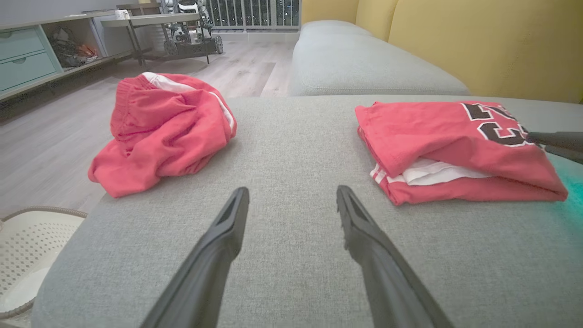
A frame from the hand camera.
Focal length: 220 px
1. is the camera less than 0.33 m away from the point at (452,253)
Yes
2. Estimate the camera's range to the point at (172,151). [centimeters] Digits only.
24.8
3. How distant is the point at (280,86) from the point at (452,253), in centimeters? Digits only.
173.5
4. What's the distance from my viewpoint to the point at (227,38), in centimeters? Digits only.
358.9
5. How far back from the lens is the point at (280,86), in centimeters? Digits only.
174.1
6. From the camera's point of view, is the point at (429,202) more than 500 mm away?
No
